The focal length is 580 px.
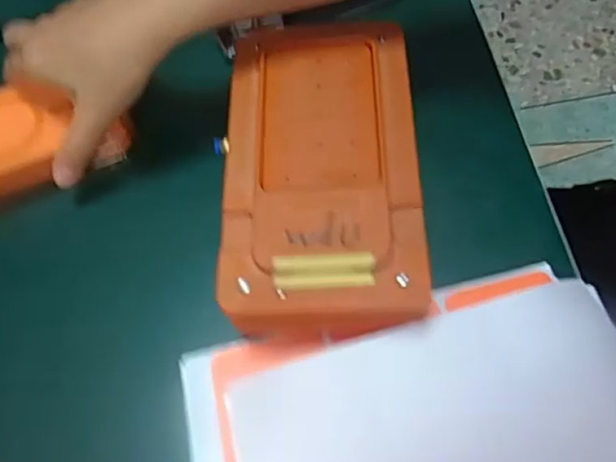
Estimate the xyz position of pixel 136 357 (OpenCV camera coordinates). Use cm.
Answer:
(-16.0, 11.6, 55.9)

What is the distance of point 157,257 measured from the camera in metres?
0.57

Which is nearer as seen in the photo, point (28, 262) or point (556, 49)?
point (28, 262)

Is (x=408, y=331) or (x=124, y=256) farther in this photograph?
(x=124, y=256)

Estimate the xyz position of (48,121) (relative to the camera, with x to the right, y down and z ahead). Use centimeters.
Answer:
(-18.2, -7.8, 40.9)

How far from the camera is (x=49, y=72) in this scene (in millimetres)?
358

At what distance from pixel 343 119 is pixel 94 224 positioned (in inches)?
11.97

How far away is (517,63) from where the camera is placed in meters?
1.39

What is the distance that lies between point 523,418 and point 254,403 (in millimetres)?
152

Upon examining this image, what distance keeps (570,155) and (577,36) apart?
365 millimetres

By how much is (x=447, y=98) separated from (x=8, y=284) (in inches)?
16.25

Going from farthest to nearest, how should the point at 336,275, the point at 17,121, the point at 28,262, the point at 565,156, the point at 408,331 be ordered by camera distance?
the point at 565,156 > the point at 28,262 > the point at 17,121 > the point at 408,331 > the point at 336,275

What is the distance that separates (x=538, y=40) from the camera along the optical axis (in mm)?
1432

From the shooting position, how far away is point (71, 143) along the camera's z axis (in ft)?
1.25

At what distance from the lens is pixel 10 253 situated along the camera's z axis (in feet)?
1.75

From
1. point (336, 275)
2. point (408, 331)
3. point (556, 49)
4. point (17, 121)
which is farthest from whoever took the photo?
point (556, 49)

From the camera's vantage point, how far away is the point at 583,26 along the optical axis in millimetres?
1418

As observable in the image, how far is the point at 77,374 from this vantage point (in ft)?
1.78

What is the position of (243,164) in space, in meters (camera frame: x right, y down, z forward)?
(-0.040, -0.042, 0.359)

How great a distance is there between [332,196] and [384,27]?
137mm

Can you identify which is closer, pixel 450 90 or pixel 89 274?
pixel 450 90

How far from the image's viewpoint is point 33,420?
0.52 metres

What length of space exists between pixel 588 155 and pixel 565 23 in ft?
1.31
